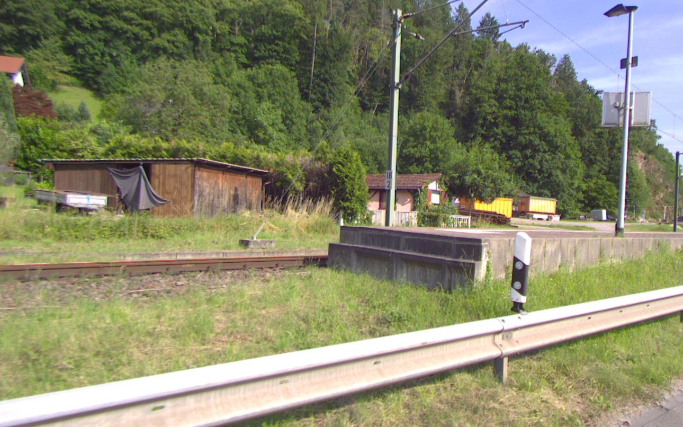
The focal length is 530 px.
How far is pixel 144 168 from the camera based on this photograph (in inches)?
971

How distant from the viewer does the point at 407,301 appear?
644 cm

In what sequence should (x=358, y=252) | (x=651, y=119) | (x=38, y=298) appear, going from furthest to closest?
1. (x=651, y=119)
2. (x=358, y=252)
3. (x=38, y=298)

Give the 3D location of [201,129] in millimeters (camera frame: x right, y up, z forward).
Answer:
(-17054, 9955, 66460)

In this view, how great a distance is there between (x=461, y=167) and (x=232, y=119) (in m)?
49.1

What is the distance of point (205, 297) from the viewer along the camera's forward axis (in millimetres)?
6185

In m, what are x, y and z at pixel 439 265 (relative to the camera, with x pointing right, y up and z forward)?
(1.36, -0.70, 7.23)

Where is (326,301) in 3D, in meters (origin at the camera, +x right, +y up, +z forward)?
(-0.18, -1.05, 6.50)

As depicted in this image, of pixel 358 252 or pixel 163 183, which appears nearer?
pixel 358 252

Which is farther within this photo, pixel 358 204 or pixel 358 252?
pixel 358 204

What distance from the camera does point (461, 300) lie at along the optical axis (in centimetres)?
618

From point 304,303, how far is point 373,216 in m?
20.1

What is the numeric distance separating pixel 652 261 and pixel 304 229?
11.0 meters

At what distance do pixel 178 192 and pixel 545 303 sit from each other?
18215 millimetres

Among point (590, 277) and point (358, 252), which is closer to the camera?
point (590, 277)

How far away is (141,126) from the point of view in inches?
2776

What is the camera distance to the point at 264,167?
86.8ft

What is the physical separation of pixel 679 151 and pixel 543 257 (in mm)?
45418

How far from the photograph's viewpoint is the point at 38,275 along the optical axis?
7.01m

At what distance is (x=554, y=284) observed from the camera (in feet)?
23.0

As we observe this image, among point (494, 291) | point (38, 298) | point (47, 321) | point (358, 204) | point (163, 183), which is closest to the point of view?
point (47, 321)

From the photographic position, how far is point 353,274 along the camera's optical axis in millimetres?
8315

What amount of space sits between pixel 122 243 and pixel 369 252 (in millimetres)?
7746
